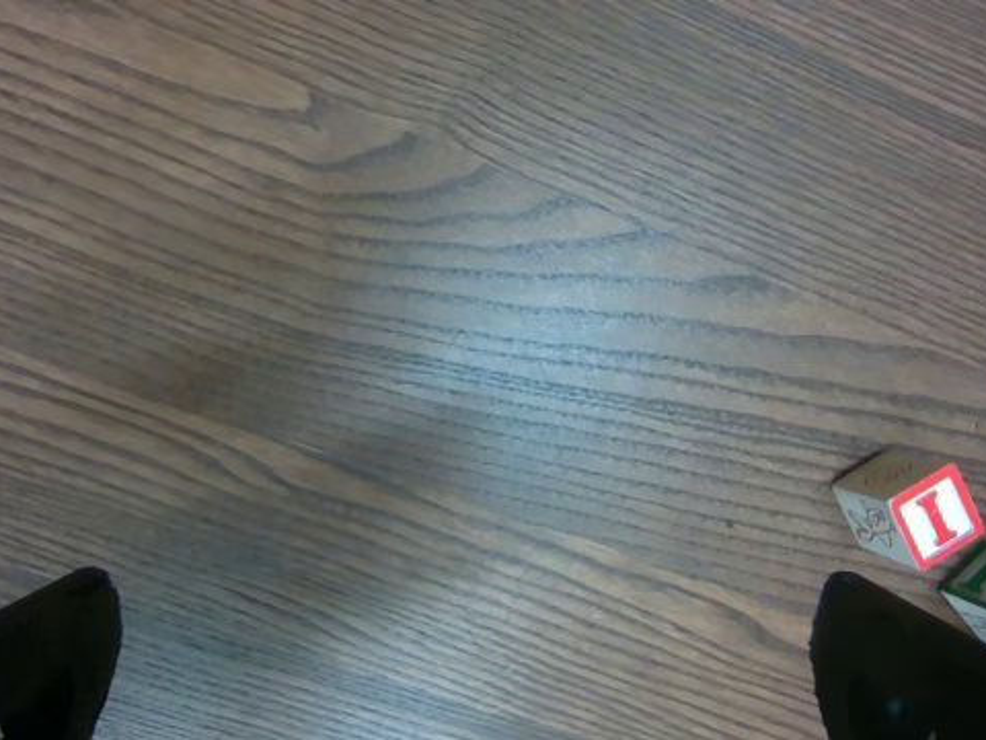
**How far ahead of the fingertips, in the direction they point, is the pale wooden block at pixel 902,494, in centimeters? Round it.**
12

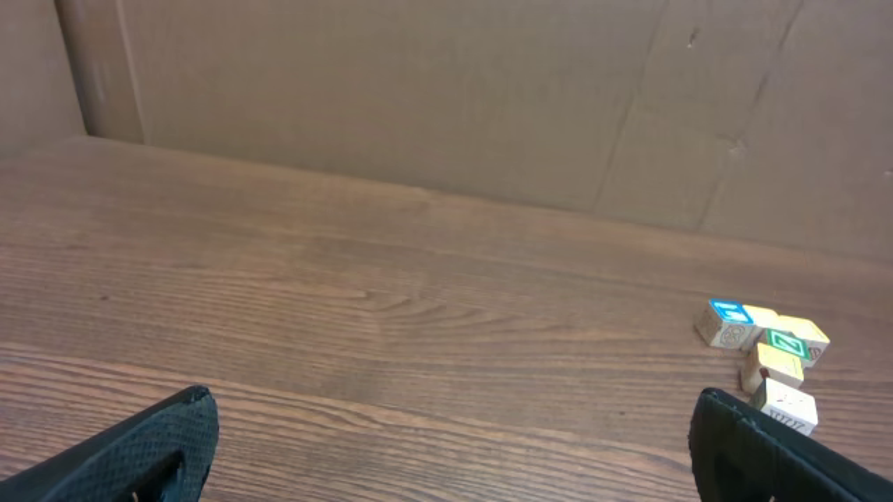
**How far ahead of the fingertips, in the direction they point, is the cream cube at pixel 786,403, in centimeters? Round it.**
16

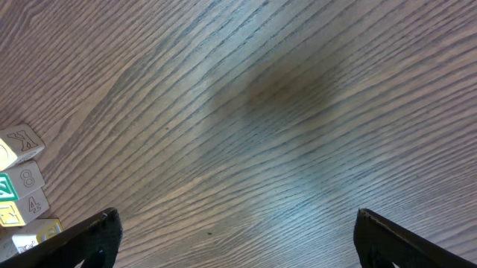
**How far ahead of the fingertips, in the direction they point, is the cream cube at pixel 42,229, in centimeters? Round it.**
12

